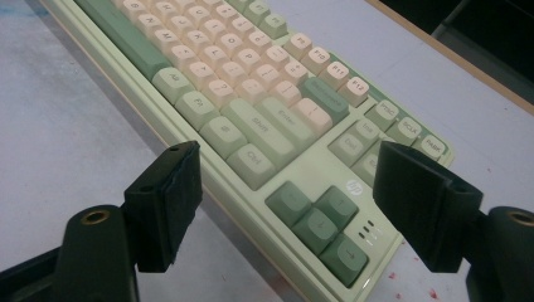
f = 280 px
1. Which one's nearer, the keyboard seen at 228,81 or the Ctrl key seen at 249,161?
Should be the Ctrl key.
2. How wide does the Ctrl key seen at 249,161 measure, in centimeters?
Close to 2.2 centimeters.
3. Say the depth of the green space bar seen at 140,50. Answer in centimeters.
I'd estimate 17.0 centimeters.
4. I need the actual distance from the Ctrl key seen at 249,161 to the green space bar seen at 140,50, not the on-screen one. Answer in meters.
Around 0.101 meters.
